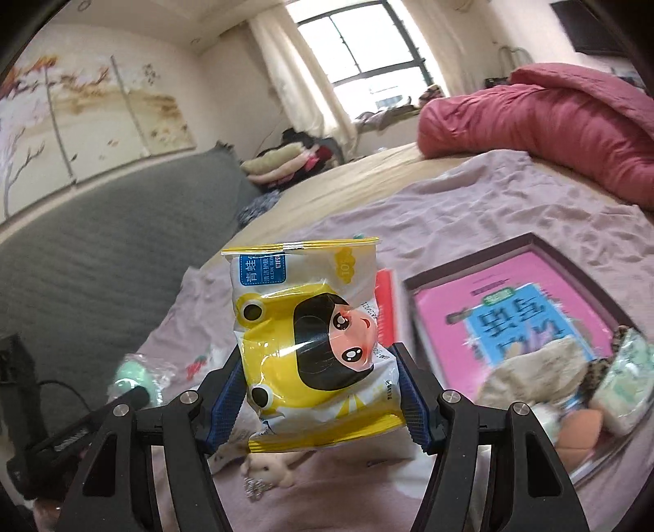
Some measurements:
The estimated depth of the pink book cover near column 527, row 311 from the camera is 8.7 inches.
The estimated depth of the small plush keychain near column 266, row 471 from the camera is 7.4 inches.
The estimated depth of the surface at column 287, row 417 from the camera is 3.5 inches.
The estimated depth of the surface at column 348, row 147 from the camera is 96.4 inches.
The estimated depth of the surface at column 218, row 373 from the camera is 3.5 inches.
